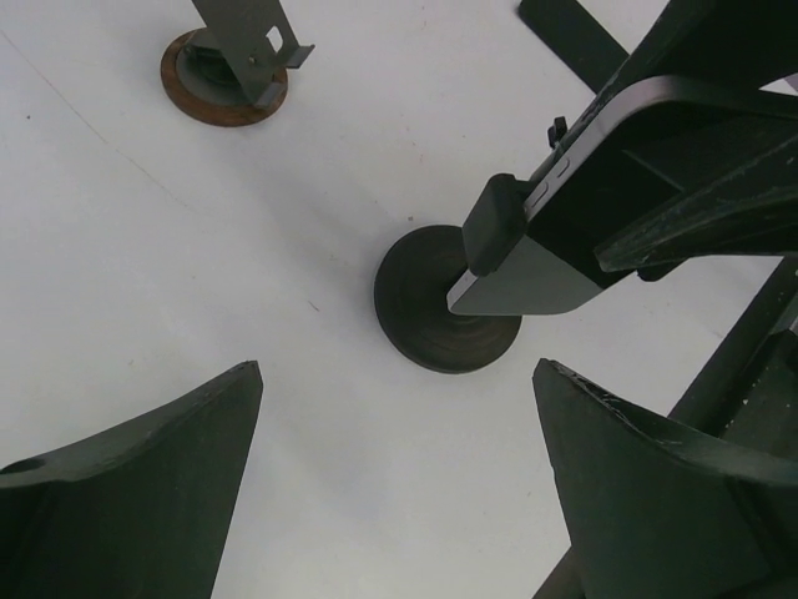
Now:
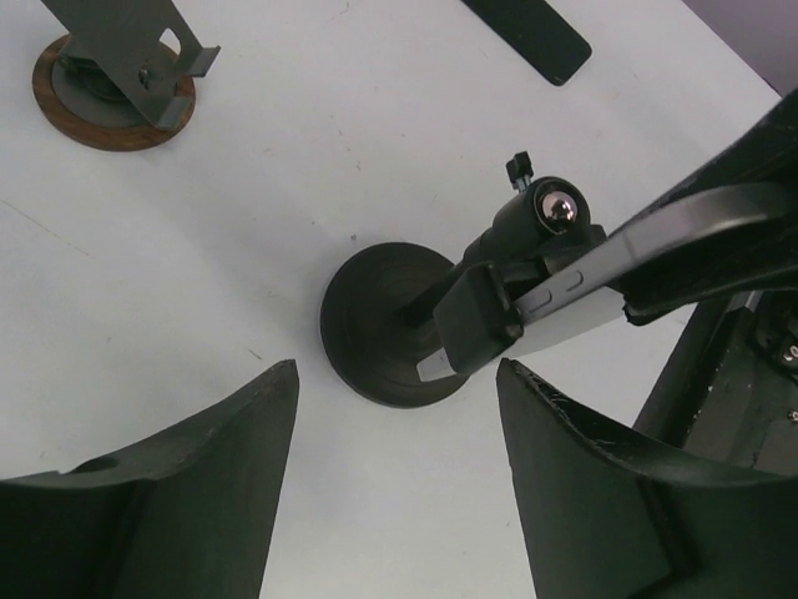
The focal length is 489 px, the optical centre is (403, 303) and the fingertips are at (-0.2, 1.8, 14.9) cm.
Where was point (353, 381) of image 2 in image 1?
[400, 342]
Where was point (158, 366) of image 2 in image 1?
[232, 305]
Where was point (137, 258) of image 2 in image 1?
[224, 214]
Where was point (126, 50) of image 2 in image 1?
[240, 38]
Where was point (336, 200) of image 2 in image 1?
[397, 184]
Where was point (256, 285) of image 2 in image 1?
[320, 248]
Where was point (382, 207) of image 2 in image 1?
[438, 195]
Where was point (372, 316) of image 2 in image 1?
[421, 286]
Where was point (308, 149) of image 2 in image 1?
[378, 139]
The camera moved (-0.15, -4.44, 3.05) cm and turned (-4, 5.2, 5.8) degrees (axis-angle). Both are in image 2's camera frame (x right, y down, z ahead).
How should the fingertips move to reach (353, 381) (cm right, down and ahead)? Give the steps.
Match in image 1: (400, 342)
Lens distortion: small
Without the rotation = (400, 342) rotated by (4, -5.2, -5.8) degrees = (358, 310)
Disparity in y = 310 − 381 = -71 px
Pixels from centre = 310 − 303 = 7 px
Depth = (focal length × move down − pixels from centre × move ahead) ÷ disparity = (489 × (-4.44) − 7 × 3.05) ÷ (-71) = (-2171.16 − 21.35) ÷ (-71) = -2192.51 ÷ (-71) = 30.9 cm
Right of the camera = (x − centre x) × depth ÷ focal length = (353 − 403) × 30.9 ÷ 489 = -3.2 cm
Down from the camera = (y − centre y) × depth ÷ focal length = (381 − 303) × 30.9 ÷ 489 = 4.9 cm
From the fingertips = (right, down, depth) − fingertips = (-3.2, 4.9, 30.9) − (-0.2, 1.8, 14.9) = (-3.0, 3.1, 16.0) cm
Between the fingers? no
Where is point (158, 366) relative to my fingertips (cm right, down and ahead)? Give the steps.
Match in image 1: (232, 305)
Lens distortion: small
Without the rotation = (232, 305) rotated by (4, -5.2, -5.8) degrees = (180, 291)
Disparity in y = 291 − 366 = -75 px
Pixels from centre = 291 − 303 = -12 px
Depth = (focal length × move down − pixels from centre × move ahead) ÷ disparity = (489 × (-4.44) − (-12) × 3.05) ÷ (-75) = (-2171.16 − (-36.6)) ÷ (-75) = -2134.56 ÷ (-75) = 28.5 cm
Right of the camera = (x − centre x) × depth ÷ focal length = (158 − 403) × 28.5 ÷ 489 = -14.3 cm
Down from the camera = (y − centre y) × depth ÷ focal length = (366 − 303) × 28.5 ÷ 489 = 3.7 cm
From the fingertips = (right, down, depth) − fingertips = (-14.3, 3.7, 28.5) − (-0.2, 1.8, 14.9) = (-14.1, 1.9, 13.6) cm
Between the fingers? no
